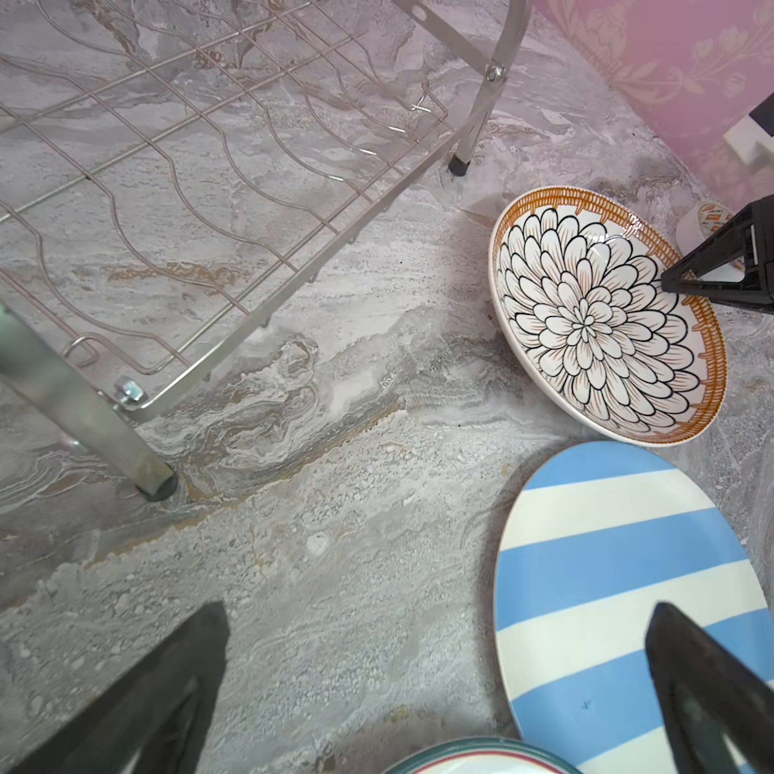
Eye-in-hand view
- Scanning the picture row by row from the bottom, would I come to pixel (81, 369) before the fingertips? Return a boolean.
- false
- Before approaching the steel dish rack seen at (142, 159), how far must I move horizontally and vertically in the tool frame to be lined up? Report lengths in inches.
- left 7.1 in; up 3.2 in
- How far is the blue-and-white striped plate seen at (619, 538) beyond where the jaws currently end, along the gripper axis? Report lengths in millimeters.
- roughly 145 mm
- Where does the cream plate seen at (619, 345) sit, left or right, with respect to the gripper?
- right
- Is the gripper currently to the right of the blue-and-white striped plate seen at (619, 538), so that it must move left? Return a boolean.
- false
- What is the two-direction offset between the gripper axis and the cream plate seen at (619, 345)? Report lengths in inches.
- right 6.0 in; down 1.9 in
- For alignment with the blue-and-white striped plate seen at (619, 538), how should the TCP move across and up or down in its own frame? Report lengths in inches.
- right 4.8 in; down 4.9 in
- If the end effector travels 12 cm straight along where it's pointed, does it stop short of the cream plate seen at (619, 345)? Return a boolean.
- true
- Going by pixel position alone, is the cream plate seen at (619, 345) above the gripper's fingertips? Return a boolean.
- true
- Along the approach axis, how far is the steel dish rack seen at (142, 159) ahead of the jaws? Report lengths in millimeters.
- roughly 240 mm
